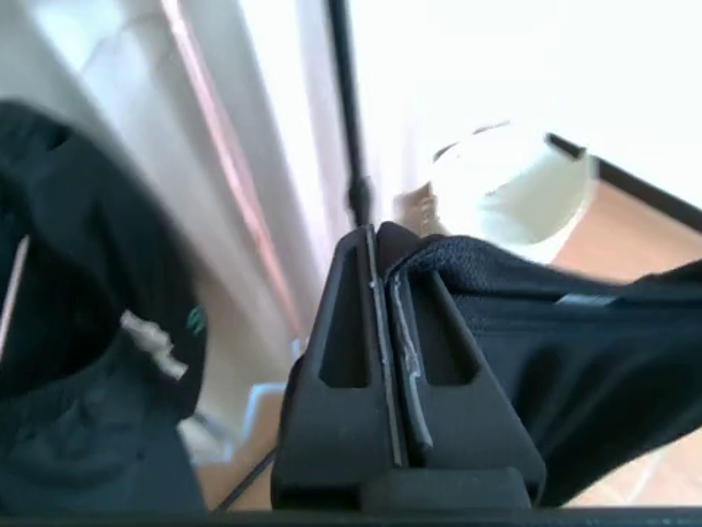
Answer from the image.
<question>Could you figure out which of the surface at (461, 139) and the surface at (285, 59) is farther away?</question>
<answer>surface at (461, 139)</answer>
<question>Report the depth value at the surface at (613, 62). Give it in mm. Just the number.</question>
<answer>1300</answer>
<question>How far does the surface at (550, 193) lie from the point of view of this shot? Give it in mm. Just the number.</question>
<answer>1358</answer>
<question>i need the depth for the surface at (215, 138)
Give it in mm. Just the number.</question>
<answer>695</answer>
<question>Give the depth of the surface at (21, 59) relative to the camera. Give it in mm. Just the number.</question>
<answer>466</answer>
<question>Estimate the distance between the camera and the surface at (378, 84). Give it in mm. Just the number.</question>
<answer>834</answer>
